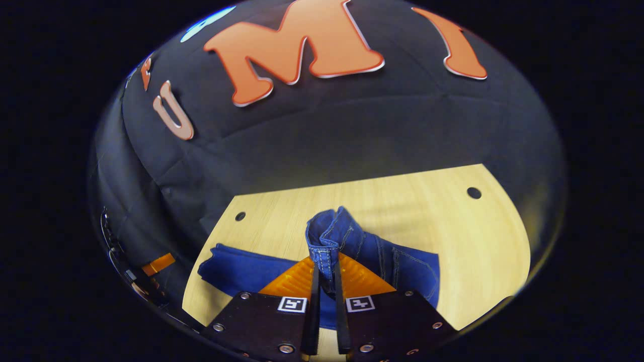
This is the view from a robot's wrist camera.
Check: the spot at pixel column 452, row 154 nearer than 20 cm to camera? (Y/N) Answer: N.
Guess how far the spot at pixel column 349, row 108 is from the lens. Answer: 32 cm.
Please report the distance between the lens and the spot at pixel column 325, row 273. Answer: 12 cm.
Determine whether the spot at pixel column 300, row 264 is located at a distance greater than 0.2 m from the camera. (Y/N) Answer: N.
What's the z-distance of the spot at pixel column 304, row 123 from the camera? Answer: 36 cm.
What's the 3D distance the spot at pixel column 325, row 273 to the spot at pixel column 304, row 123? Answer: 35 cm.
